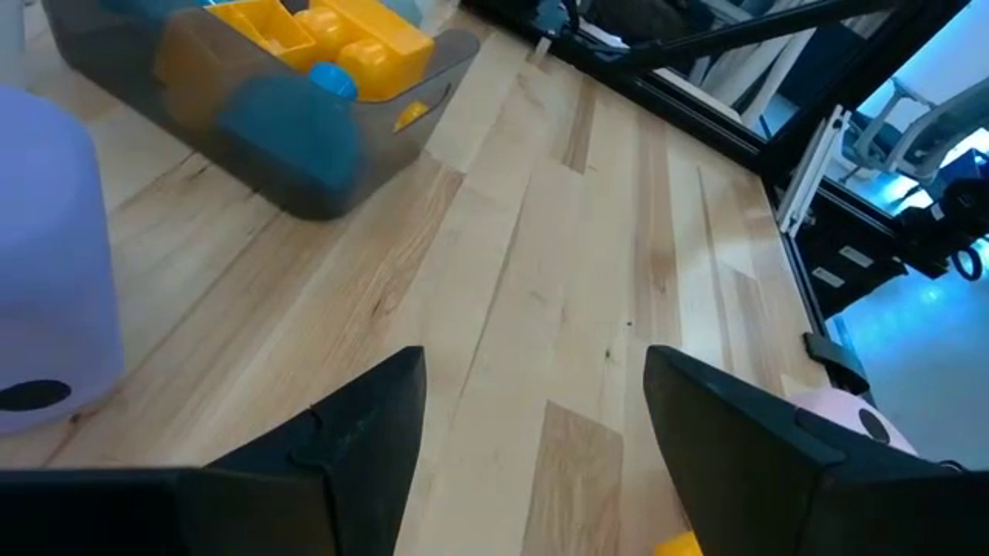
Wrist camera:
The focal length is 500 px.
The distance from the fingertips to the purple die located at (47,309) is 0.123 meters.
